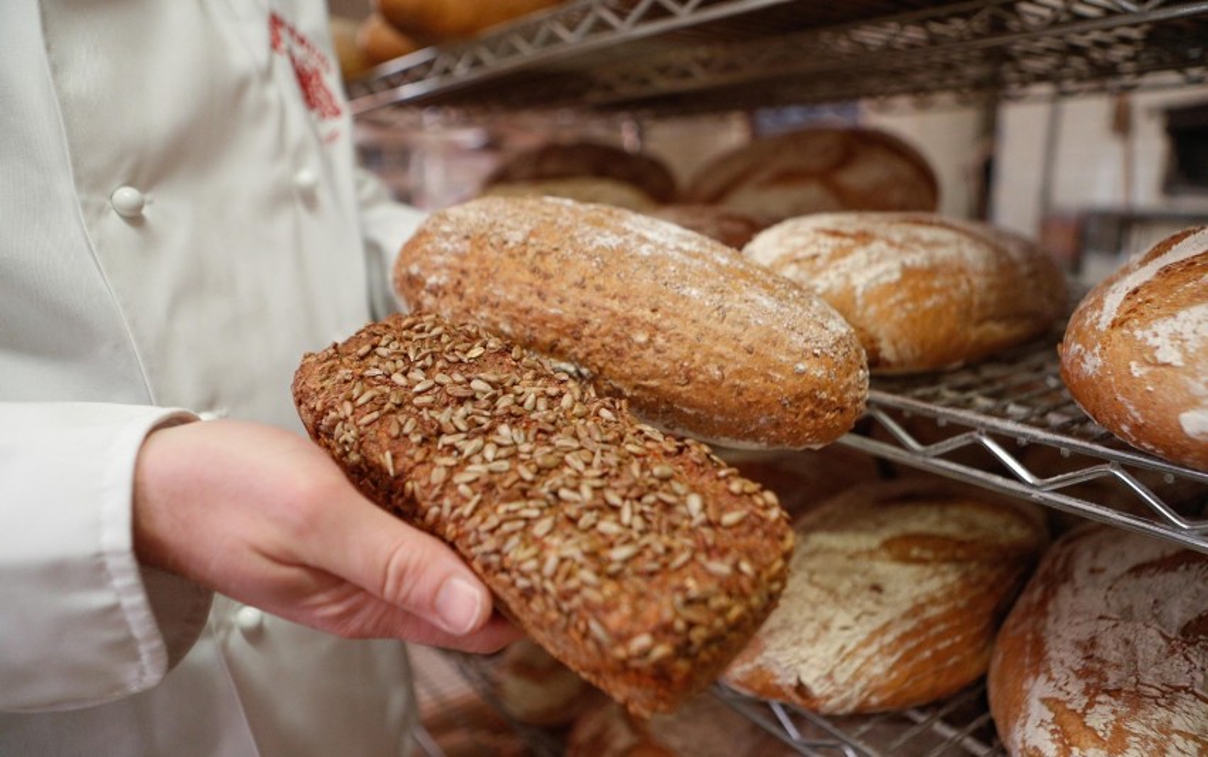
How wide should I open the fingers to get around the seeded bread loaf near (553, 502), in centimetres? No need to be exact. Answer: Around 9 centimetres across.
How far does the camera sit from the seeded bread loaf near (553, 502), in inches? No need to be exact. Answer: 14 inches.
